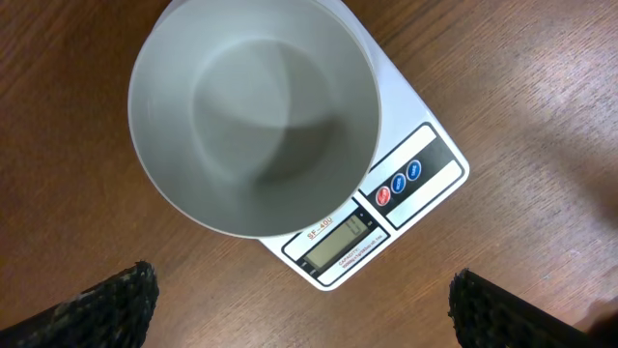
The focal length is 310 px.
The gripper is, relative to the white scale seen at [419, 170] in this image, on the left.
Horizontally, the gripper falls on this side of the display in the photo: left
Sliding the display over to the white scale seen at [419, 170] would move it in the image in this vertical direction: up.
